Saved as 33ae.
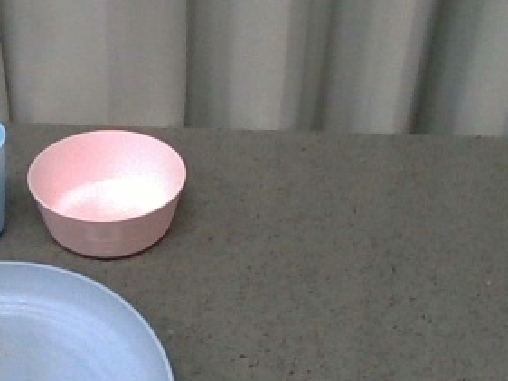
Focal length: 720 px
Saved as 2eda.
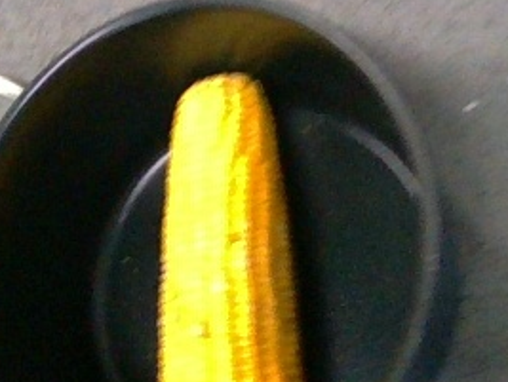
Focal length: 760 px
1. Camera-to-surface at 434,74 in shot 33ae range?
72 centimeters
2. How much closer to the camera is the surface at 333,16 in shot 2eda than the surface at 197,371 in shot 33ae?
11 centimeters
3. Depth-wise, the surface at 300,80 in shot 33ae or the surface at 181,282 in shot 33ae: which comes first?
the surface at 181,282 in shot 33ae
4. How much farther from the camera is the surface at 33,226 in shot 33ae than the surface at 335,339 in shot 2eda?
25 centimeters
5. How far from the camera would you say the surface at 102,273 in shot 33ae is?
51 centimeters
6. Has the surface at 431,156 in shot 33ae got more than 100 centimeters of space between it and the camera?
no
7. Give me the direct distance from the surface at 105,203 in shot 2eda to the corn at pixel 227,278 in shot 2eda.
9 centimeters
